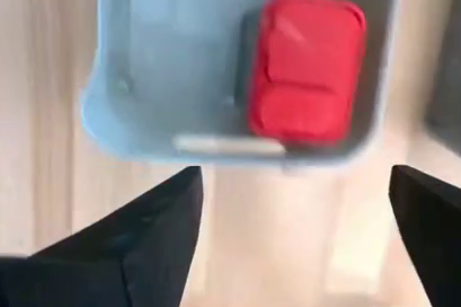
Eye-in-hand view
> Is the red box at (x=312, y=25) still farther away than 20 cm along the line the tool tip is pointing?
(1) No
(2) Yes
1
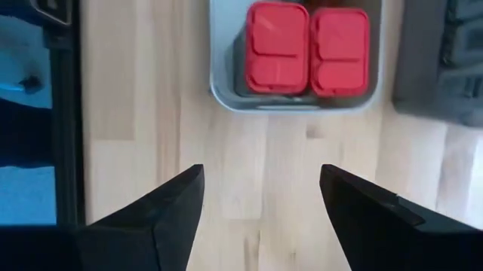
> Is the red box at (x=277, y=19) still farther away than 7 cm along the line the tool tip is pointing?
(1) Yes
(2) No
1
